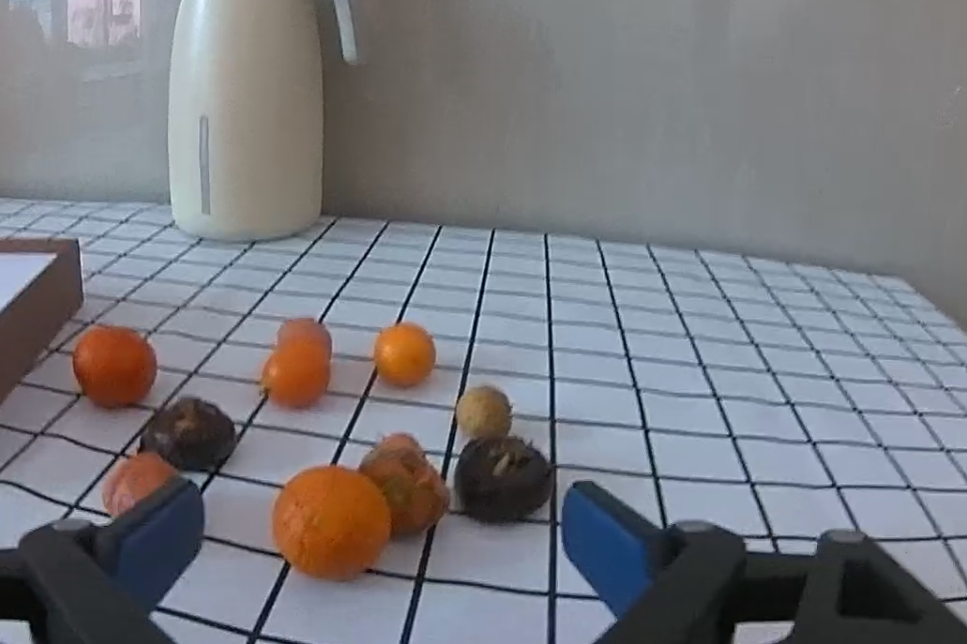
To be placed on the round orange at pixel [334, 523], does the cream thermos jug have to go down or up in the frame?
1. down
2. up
1
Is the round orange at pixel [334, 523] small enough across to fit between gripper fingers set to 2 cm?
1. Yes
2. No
2
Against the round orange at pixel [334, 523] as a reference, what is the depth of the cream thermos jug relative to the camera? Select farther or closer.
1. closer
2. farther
2
